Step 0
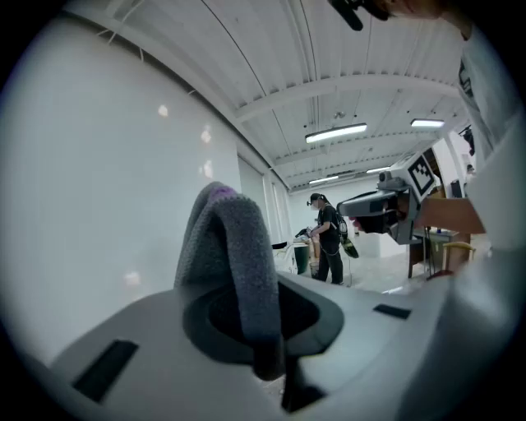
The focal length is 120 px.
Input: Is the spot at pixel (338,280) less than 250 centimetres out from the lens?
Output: Yes.
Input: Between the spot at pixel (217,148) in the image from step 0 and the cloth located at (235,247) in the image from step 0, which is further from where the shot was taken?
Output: The spot at pixel (217,148) in the image from step 0.
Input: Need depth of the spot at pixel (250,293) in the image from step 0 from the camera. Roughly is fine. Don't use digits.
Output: Six centimetres.
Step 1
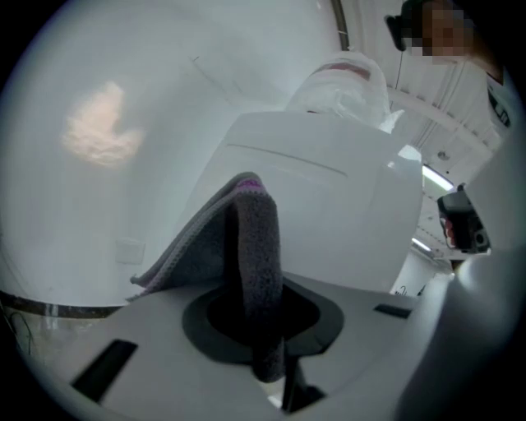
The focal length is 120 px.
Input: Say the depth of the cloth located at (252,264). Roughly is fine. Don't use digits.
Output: Seven centimetres.
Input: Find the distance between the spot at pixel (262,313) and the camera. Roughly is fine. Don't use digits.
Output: Six centimetres.
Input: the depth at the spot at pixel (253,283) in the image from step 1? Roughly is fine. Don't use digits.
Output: Seven centimetres.
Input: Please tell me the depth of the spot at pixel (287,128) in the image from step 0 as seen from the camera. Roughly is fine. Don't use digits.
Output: Two hundred ten centimetres.
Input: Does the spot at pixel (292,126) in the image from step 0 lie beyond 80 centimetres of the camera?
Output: Yes.
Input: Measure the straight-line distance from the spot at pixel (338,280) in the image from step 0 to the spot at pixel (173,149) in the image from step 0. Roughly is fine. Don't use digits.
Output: Two hundred fifty-one centimetres.
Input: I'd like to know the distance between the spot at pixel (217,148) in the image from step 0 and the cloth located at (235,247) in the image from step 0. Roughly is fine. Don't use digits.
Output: One hundred fifty-nine centimetres.
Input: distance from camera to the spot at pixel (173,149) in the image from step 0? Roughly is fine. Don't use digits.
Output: Seventy-eight centimetres.
